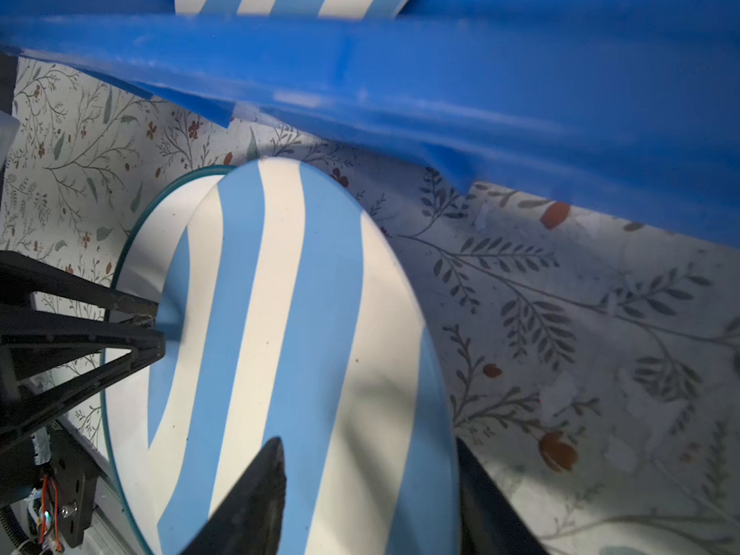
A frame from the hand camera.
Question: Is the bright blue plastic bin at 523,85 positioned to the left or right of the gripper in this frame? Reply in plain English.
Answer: To grasp the bright blue plastic bin at 523,85, the jaws have to slide right.

